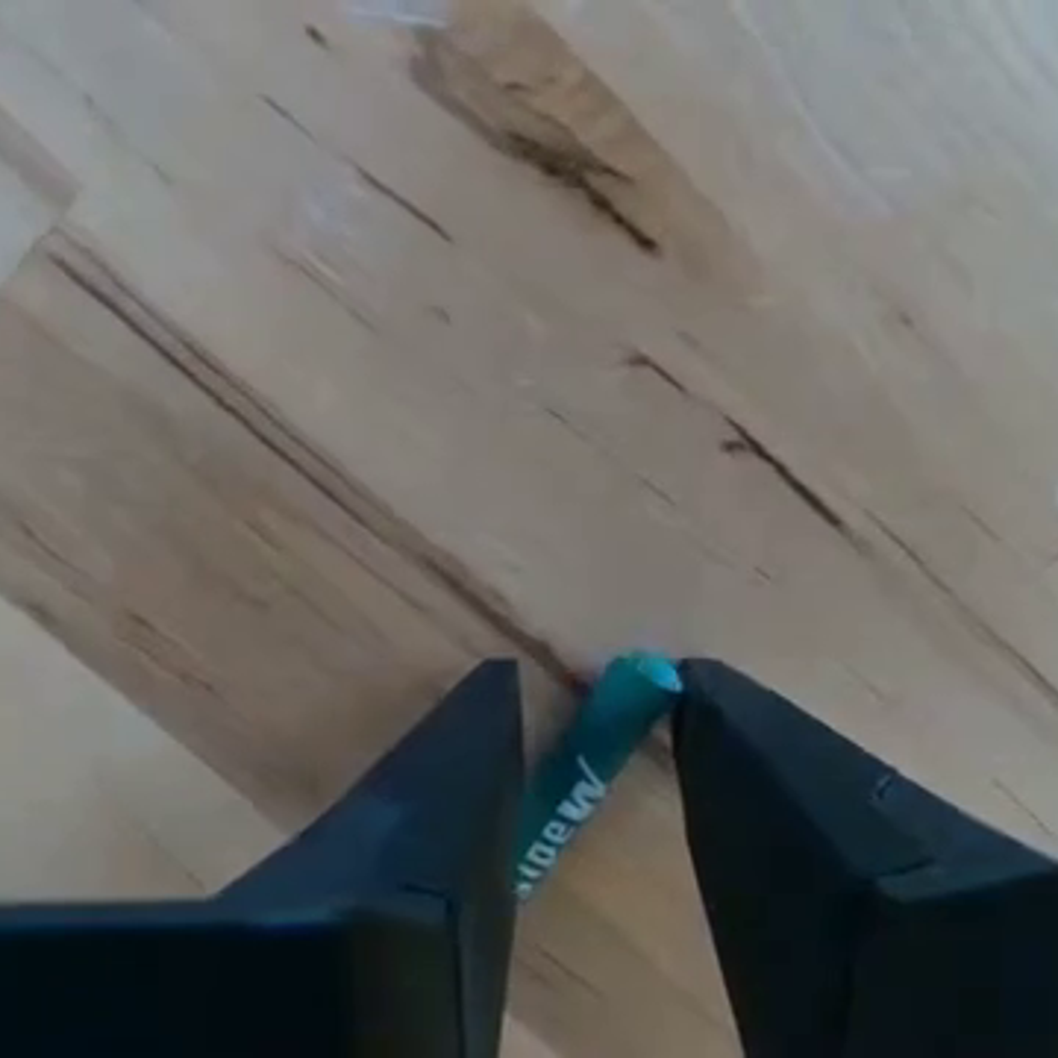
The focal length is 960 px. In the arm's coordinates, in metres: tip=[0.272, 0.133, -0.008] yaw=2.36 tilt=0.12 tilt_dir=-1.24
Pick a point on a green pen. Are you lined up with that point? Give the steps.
Green pen: at (559, 818)
Where the gripper would land: (594, 697)
Gap right in the image ≈ -0.003 m
Gap up in the image ≈ -0.011 m
Image right, in the arm's axes = (cos(yaw), sin(yaw)) = (cos(2.36), sin(2.36)) = (-0.710, 0.704)
Image up, in the arm's axes = (-sin(yaw), cos(yaw)) = (-0.704, -0.710)
Move = gap right * image right + gap up * image up = -0.003 * (-0.710, 0.704) + (-0.011) * (-0.704, -0.710) = (0.010, 0.006) m
Target = tip + move = (0.272, 0.133) + (0.010, 0.006) = (0.282, 0.139) m
Distance to move = sqrt(0.010^2 + 0.006^2) = 0.012 m
Lined up (within 0.02 m)? 0.012 < 0.02, so yes
